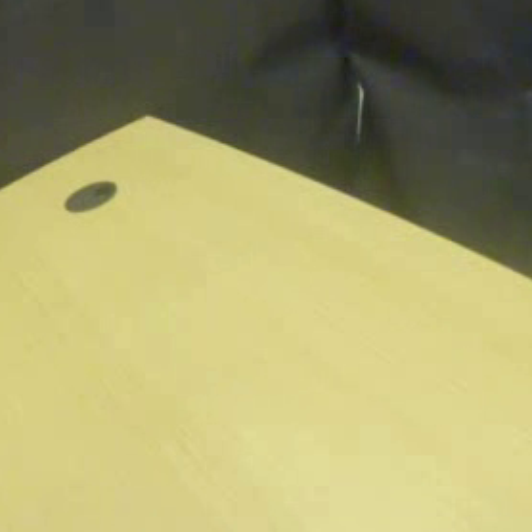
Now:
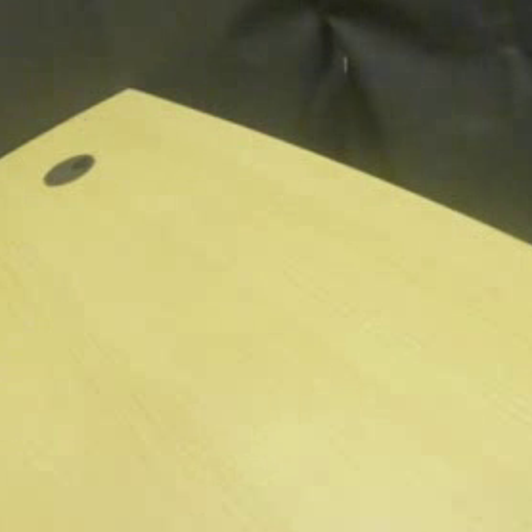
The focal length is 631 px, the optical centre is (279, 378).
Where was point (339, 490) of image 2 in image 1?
[378, 525]
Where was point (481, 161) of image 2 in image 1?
[492, 201]
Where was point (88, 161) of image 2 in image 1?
[111, 188]
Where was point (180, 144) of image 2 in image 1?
[201, 174]
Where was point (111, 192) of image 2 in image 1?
[134, 220]
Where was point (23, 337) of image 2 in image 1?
[49, 364]
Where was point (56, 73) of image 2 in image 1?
[77, 96]
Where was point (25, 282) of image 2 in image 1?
[49, 307]
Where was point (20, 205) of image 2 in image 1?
[40, 229]
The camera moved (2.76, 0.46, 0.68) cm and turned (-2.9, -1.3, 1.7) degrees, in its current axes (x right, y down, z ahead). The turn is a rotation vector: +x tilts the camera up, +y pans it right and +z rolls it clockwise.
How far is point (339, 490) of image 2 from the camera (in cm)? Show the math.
Same point in image 1: (378, 525)
Lens distortion: too large to triangulate
Depth by eye: about 28.2 cm
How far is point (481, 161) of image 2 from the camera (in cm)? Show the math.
Same point in image 1: (492, 201)
Lens distortion: too large to triangulate
Depth by eye: about 69.6 cm
